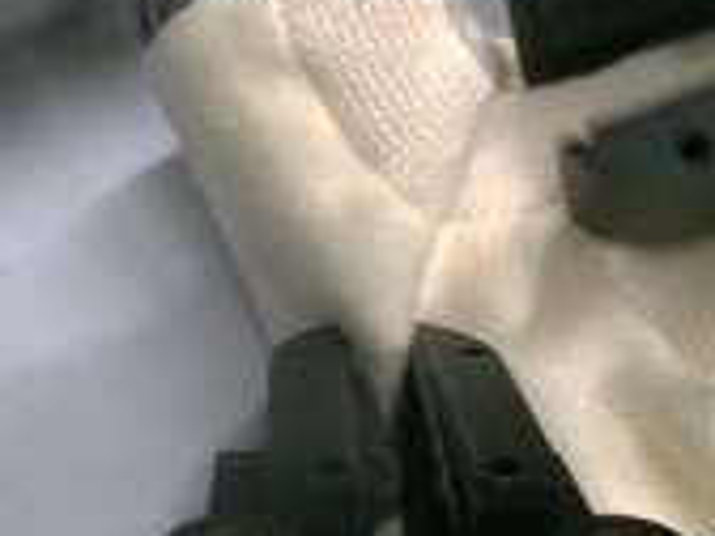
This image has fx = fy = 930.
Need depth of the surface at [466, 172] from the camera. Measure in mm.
about 92mm

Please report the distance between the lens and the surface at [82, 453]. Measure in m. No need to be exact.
about 0.10m

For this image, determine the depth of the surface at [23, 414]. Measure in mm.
about 101mm

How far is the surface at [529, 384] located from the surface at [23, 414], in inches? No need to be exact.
about 2in

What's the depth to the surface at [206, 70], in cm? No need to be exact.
about 8cm

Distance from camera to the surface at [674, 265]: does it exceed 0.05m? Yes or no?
yes

